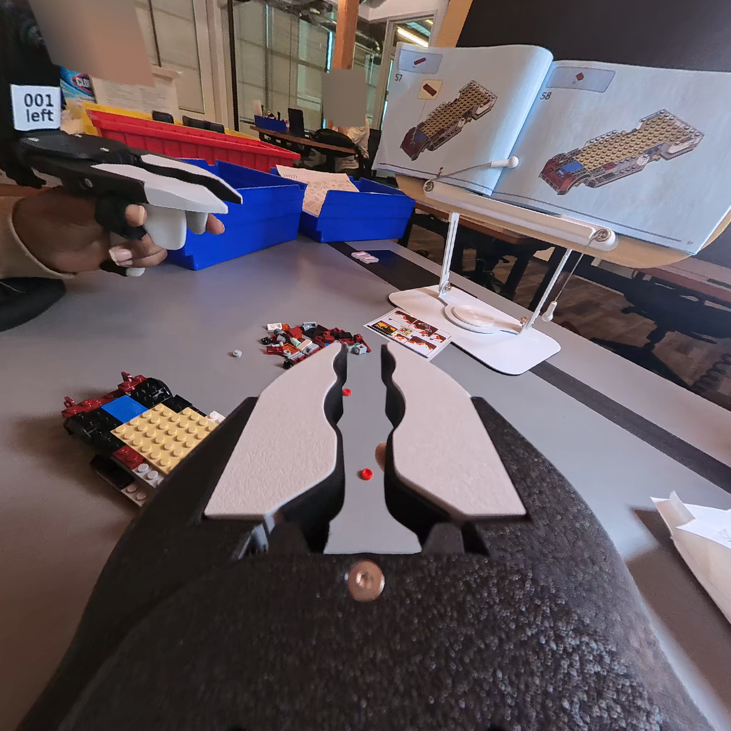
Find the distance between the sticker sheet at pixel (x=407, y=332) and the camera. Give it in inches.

I'd estimate 15.7 inches.

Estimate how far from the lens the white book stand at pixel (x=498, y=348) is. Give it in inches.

Estimated at 15.9 inches.

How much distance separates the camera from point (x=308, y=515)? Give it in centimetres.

Its depth is about 6.9 centimetres.

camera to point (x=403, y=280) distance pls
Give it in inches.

Estimated at 21.9 inches.

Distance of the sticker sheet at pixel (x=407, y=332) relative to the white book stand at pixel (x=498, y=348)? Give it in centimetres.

Roughly 12.2 centimetres.

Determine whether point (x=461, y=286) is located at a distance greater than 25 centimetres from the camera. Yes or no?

yes

